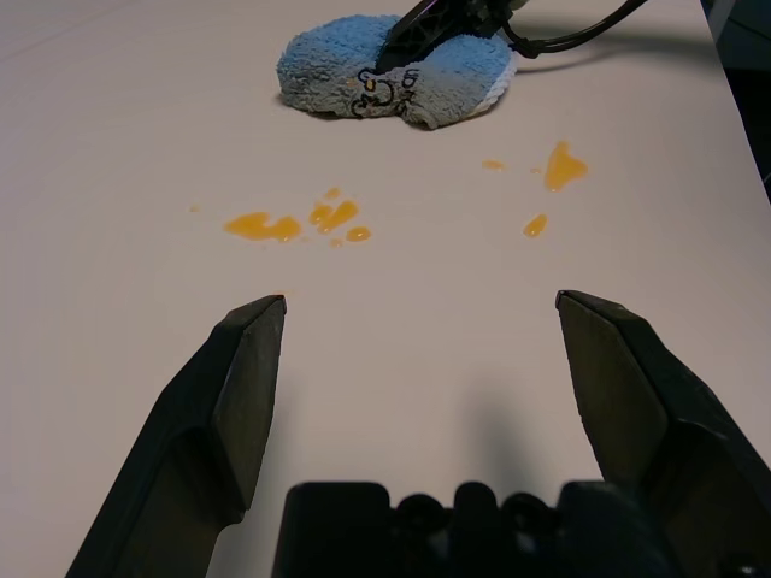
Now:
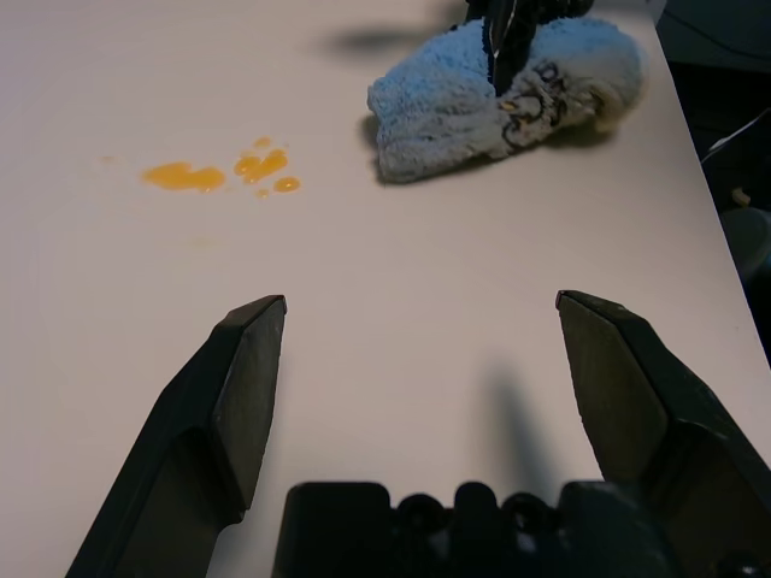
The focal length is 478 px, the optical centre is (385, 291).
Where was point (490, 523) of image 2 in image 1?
on the gripper
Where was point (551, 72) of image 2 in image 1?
moved
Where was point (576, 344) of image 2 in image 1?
on the gripper
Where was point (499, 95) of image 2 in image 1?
moved
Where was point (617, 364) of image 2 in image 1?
on the gripper
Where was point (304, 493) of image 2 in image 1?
on the gripper
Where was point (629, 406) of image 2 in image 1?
on the gripper
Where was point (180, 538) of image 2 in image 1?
on the gripper
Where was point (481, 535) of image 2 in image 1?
on the gripper
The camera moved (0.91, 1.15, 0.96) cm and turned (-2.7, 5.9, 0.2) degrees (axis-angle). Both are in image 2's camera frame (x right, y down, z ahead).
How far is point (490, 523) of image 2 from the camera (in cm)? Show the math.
Match in image 1: it moves with the camera, so can't triangulate
Depth ≈ 6.1 cm
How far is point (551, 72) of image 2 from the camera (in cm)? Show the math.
Match in image 1: it moved, so can't triangulate
Depth ≈ 23.5 cm
